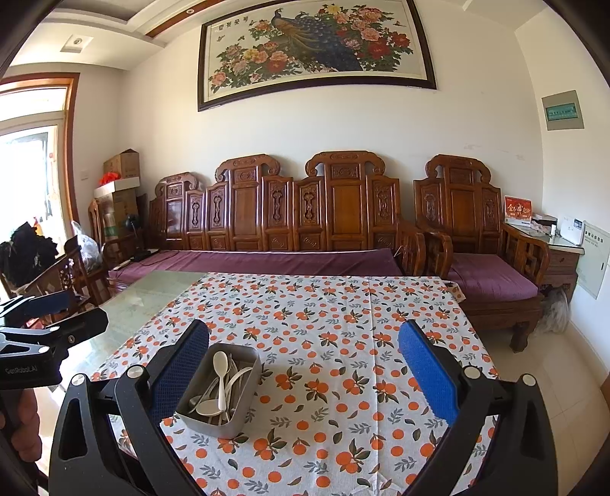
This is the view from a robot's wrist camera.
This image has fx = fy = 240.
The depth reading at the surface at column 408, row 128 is 129cm.
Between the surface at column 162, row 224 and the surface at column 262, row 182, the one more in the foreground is the surface at column 262, row 182.
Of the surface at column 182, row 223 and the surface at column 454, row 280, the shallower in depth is the surface at column 454, row 280.
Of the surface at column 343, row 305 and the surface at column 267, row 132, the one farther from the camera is the surface at column 267, row 132.
